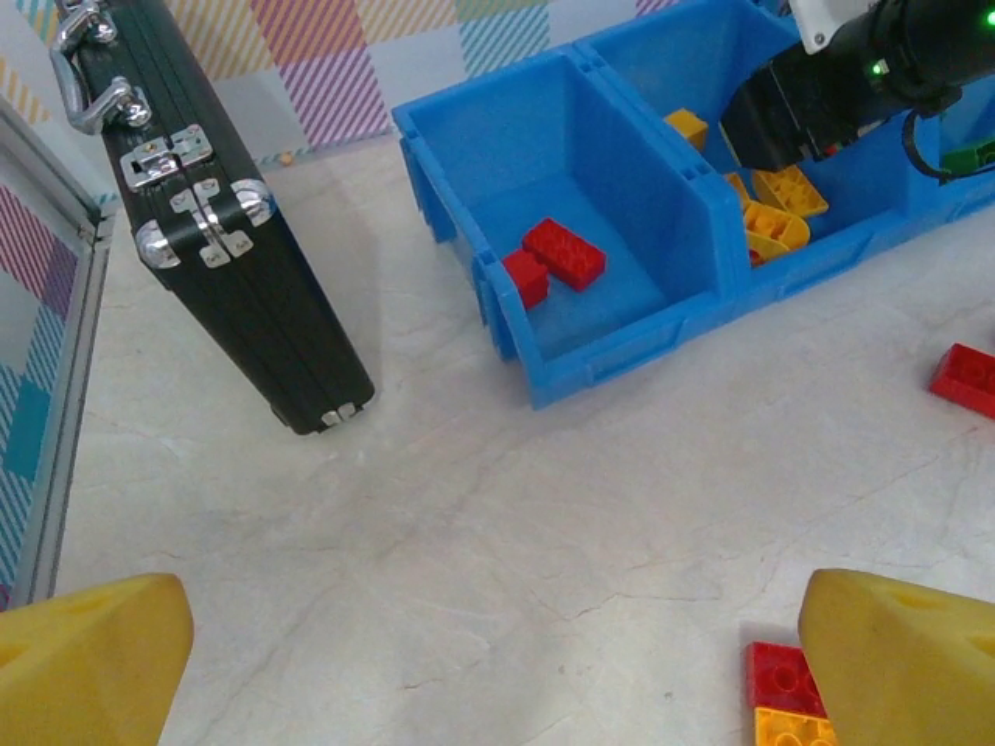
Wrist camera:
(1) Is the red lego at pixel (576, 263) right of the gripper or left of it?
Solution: right
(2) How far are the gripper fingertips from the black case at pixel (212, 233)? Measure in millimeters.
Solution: 240
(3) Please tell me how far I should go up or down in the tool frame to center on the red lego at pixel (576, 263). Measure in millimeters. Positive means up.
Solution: -58
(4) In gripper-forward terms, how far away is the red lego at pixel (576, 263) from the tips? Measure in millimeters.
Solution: 398
